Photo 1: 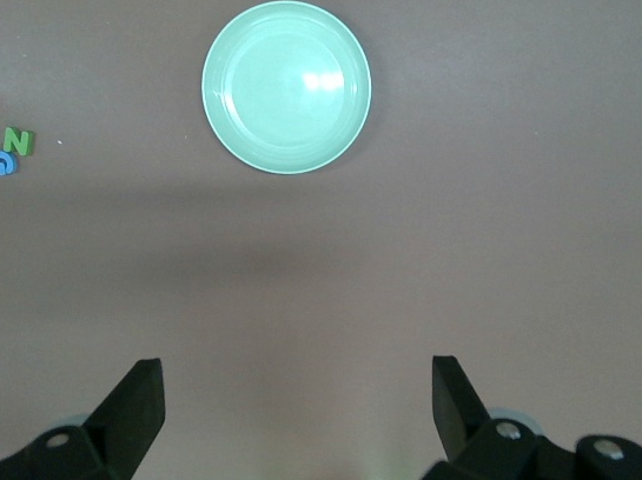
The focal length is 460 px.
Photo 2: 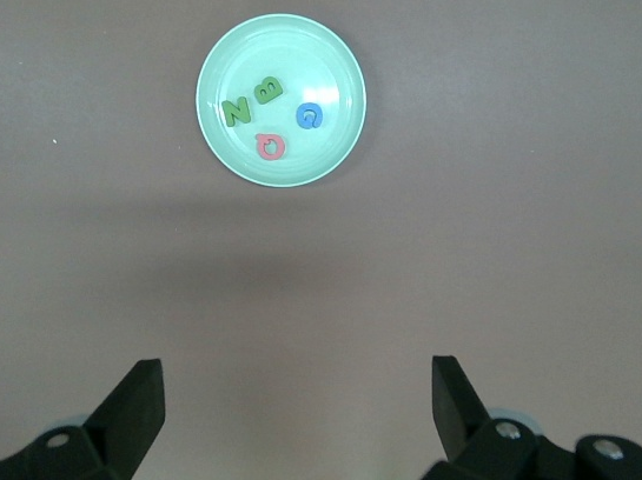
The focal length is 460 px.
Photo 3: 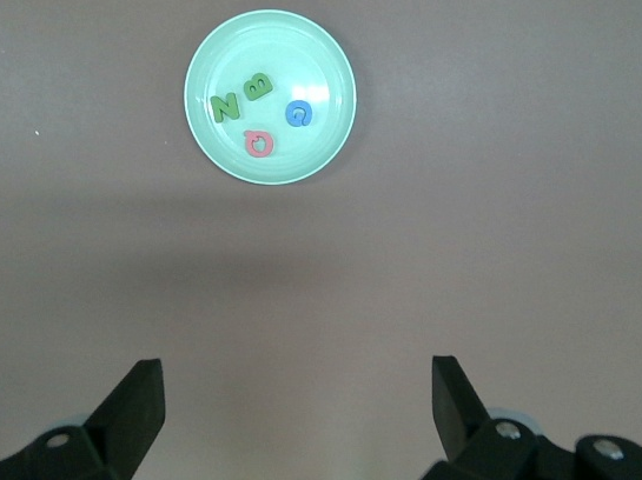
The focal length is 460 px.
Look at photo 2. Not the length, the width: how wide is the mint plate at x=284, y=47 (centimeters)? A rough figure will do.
20
